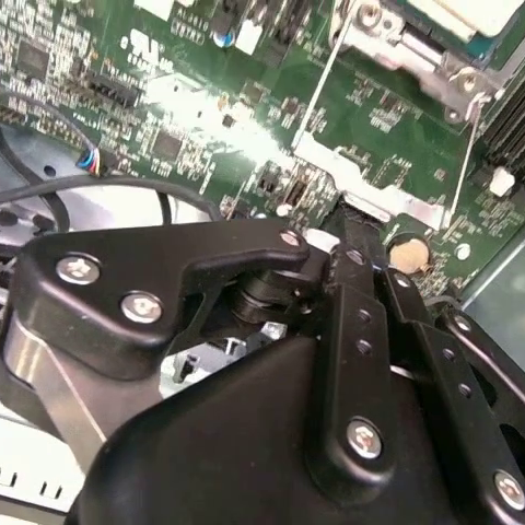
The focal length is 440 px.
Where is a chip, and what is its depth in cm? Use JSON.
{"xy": [32, 59], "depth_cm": 17.0}
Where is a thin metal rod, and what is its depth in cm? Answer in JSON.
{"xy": [301, 126], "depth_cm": 18.4}
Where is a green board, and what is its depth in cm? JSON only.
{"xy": [374, 115], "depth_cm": 18.1}
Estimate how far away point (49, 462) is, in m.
0.18
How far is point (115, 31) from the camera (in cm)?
16.5
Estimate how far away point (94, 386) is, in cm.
6.4
